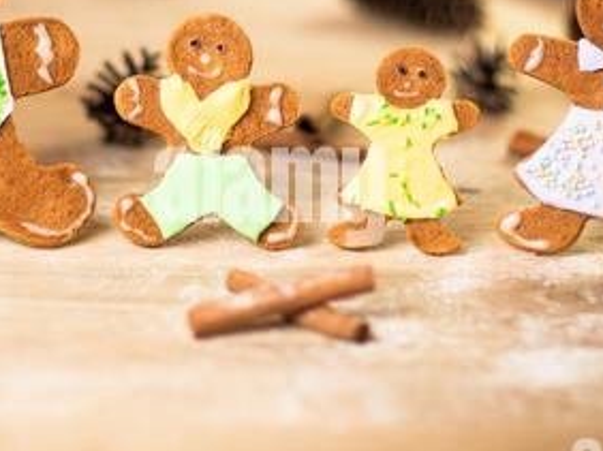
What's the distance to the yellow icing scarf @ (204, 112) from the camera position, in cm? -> 77 cm.
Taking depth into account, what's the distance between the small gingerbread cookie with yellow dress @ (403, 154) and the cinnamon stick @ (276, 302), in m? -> 0.09 m.
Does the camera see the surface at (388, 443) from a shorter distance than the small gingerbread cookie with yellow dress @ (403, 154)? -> Yes.
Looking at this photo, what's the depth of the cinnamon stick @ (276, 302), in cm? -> 72 cm.
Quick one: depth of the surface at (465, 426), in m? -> 0.68 m.
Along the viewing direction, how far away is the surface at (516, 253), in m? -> 0.78 m.
